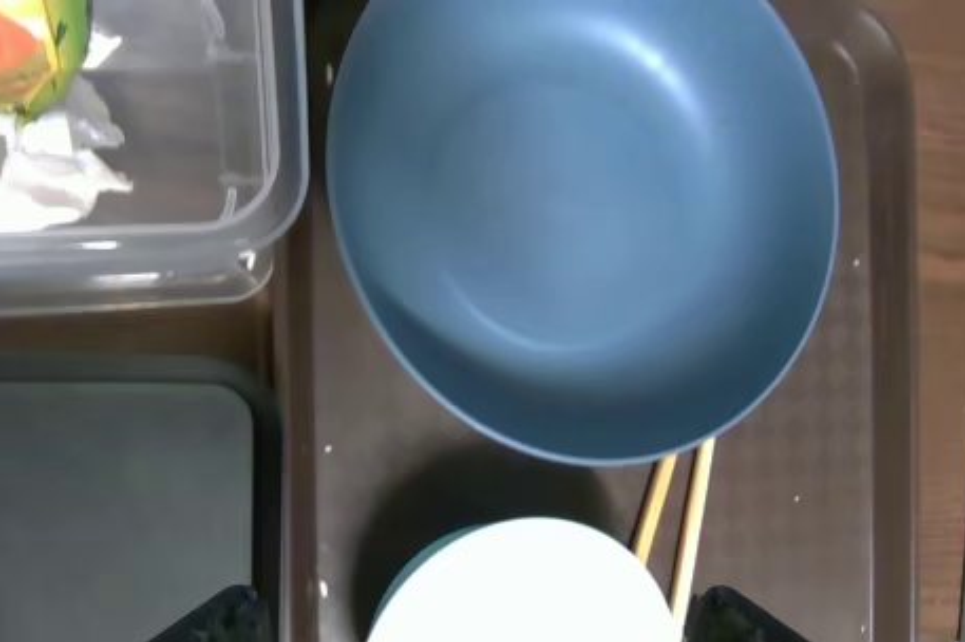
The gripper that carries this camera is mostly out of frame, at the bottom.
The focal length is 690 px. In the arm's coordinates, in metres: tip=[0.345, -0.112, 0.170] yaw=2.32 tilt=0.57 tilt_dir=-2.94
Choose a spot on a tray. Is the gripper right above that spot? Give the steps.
Tray: at (398, 478)
Spot straight below the gripper: (325, 479)
Offset right in the image ≈ 0.028 m
Offset up in the image ≈ 0.000 m
Image right, in the arm's axes = (cos(yaw), sin(yaw)) = (cos(2.32), sin(2.32)) = (-0.681, 0.732)
Image up, in the arm's axes = (-sin(yaw), cos(yaw)) = (-0.732, -0.681)
Move = offset right × image right + offset up × image up = 0.028 × (-0.681, 0.732) + 0.000 × (-0.732, -0.681) = (-0.019, 0.020) m
New position = tip + move = (0.345, -0.112) + (-0.019, 0.020) = (0.326, -0.092) m
Distance to move = √((-0.019)² + 0.020²) = 0.028 m
Lined up (within 0.02 m)? 0.028 ≥ 0.02, so no
